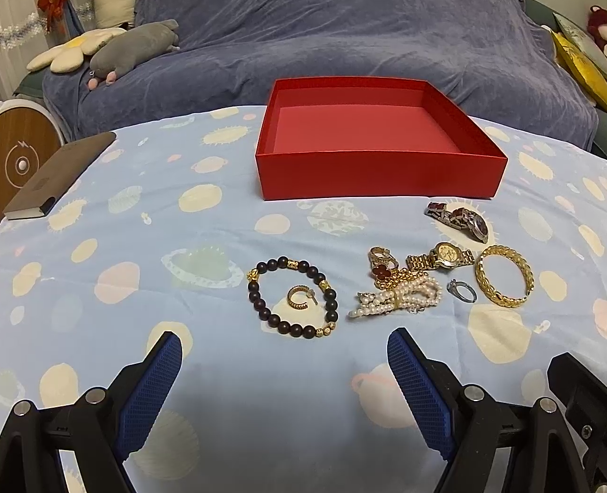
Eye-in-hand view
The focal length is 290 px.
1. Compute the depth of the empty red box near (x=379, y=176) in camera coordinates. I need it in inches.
10 in.
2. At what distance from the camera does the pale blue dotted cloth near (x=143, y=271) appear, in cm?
22 cm.
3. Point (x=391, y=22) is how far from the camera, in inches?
35 in.
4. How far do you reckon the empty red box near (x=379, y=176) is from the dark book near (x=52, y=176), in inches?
19 in.
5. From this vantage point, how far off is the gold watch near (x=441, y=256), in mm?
201 mm.
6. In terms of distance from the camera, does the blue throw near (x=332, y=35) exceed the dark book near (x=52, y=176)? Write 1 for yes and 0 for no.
1
